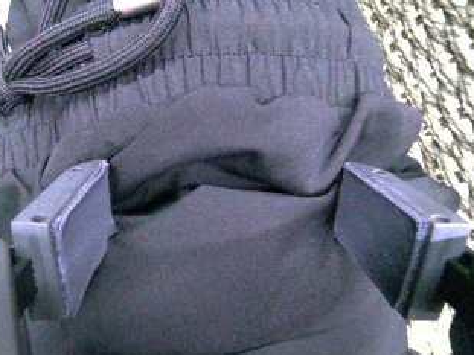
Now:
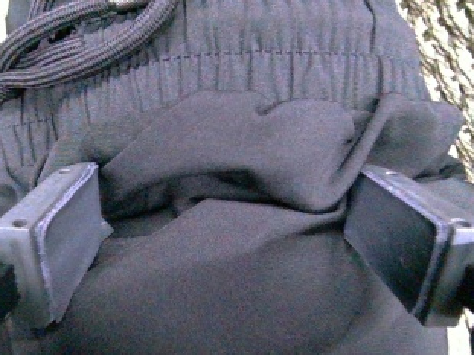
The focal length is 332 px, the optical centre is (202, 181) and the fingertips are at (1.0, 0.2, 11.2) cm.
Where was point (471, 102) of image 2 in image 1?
[430, 108]
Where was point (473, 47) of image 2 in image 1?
[430, 58]
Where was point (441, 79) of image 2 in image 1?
[405, 87]
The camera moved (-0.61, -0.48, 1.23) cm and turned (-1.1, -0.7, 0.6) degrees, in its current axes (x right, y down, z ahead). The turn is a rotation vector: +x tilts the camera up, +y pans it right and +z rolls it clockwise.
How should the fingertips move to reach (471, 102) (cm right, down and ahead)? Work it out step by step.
In image 1: (430, 108)
Lens distortion: small
Without the rotation = (430, 108) rotated by (1.1, 0.7, -0.6) degrees = (436, 98)
Disparity in x = 436 - 471 = -35 px
Pixels from centre = 436 - 202 = 234 px
Depth = (focal length * move right - pixels from centre * move ahead) / disparity = (332 * (-0.61) - 234 * 1.23) / (-35) = (-202.52 - 287.82) / (-35) = -490.34 / (-35) = 14.0 cm
Right of the camera ~ 11.5 cm
Down from the camera ~ -3.4 cm
From the fingertips = (right, down, depth) - fingertips = (11.5, -3.4, 14.0) - (1.0, 0.2, 11.2) = (10.5, -3.6, 2.8) cm
Between the fingers? no
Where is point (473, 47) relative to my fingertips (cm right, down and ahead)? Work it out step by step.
In image 1: (430, 58)
Lens distortion: small
Without the rotation = (430, 58) rotated by (1.1, 0.7, -0.6) degrees = (436, 47)
Disparity in x = 436 - 473 = -37 px
Pixels from centre = 436 - 202 = 234 px
Depth = (focal length * move right - pixels from centre * move ahead) / disparity = (332 * (-0.61) - 234 * 1.23) / (-37) = (-202.52 - 287.82) / (-37) = -490.34 / (-37) = 13.3 cm
Right of the camera = (x - centre x) * depth / focal length = (473 - 202) * 13.3 / 332 = 10.9 cm
Down from the camera = (y - centre y) * depth / focal length = (47 - 181) * 13.3 / 332 = -5.4 cm
From the fingertips = (right, down, depth) - fingertips = (10.9, -5.4, 13.3) - (1.0, 0.2, 11.2) = (9.9, -5.6, 2.1) cm
Between the fingers? no
